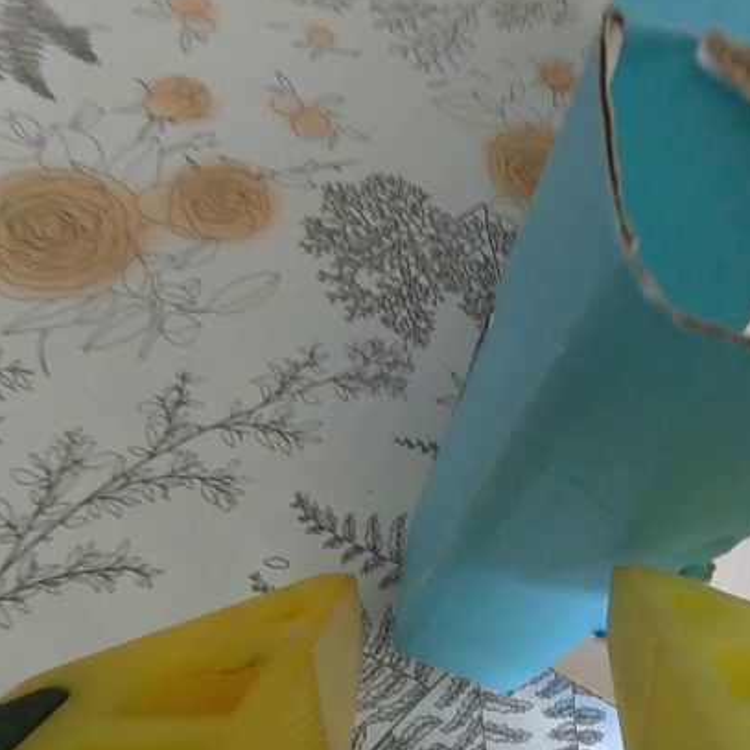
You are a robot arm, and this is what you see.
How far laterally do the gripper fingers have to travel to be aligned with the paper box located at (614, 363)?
0.4 in to the right
